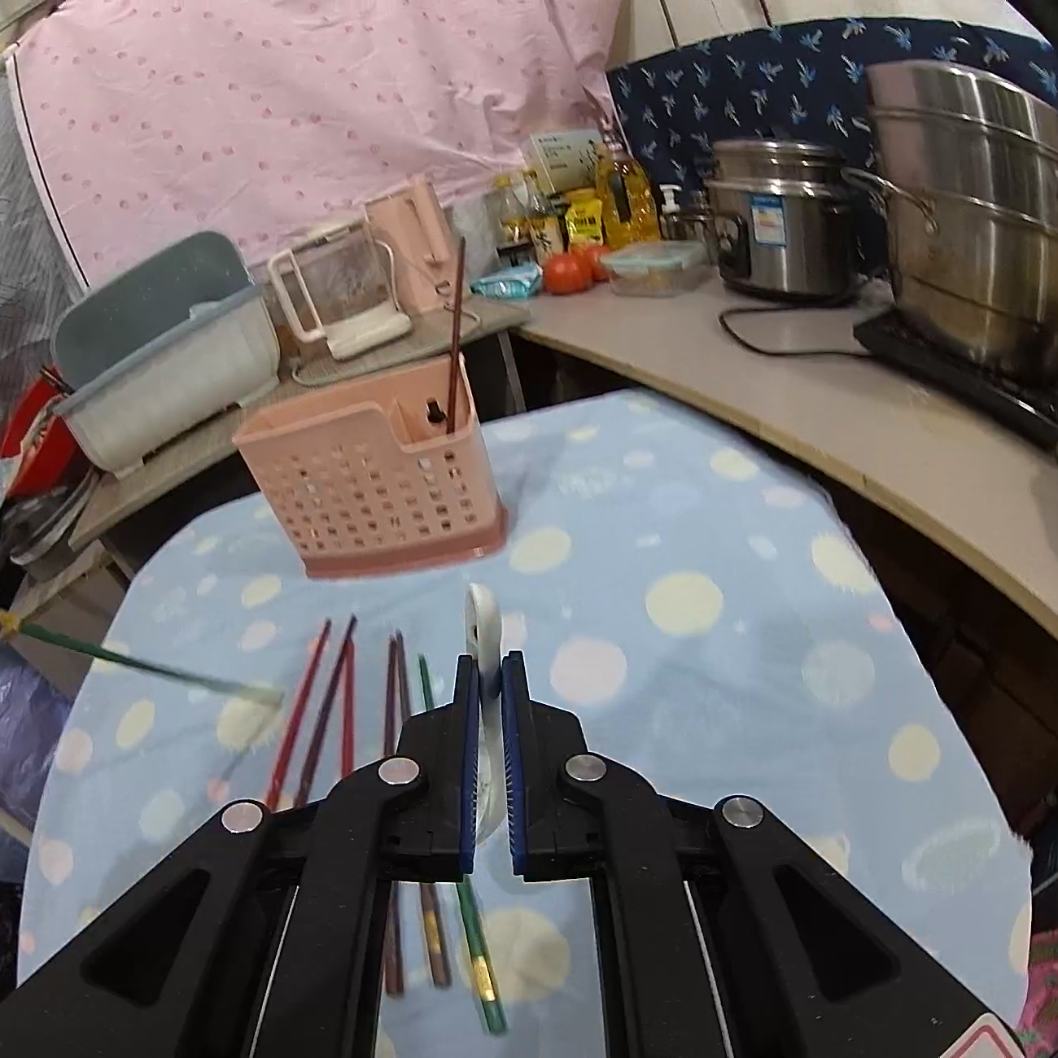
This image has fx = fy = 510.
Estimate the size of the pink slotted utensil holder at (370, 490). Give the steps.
True size ≈ 16.4 cm
Edges: (342, 382), (398, 571)
Apparent size = √((398 - 342)² + (571 - 382)²) = 197 px
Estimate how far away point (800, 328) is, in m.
0.535
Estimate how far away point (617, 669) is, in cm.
29.3
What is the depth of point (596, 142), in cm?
95.8
